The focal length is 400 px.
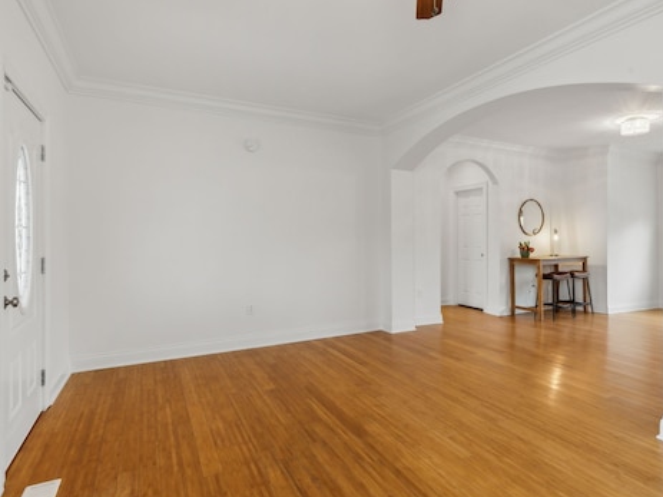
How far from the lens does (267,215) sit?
482 cm

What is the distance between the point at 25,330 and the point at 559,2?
13.3ft

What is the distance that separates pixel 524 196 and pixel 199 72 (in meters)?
5.37

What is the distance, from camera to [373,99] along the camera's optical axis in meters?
4.36

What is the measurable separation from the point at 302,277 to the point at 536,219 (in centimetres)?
433

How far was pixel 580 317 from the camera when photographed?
5961 mm

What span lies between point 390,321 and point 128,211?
3.30 m

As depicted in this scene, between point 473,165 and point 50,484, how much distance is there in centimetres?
652

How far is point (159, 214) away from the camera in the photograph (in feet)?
14.2

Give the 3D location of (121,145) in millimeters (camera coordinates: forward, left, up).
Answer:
(4204, 2084, 1035)

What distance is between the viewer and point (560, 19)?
263 cm

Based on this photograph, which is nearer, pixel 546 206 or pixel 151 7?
pixel 151 7

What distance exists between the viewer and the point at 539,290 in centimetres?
586

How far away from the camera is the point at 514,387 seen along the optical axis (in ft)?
10.5

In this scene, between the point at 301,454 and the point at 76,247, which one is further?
the point at 76,247

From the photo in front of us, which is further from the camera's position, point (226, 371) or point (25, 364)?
point (226, 371)

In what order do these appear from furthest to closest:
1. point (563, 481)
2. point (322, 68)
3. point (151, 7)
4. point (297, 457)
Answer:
point (322, 68) → point (151, 7) → point (297, 457) → point (563, 481)

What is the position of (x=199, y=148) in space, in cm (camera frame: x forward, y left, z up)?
(450, 141, 110)

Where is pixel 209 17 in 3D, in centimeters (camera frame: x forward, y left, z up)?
(284, 83, 160)

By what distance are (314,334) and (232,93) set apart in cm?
292

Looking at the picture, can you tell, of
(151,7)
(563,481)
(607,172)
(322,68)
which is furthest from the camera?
(607,172)

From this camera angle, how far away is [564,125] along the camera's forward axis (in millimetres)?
5047

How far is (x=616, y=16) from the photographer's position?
2.43 metres
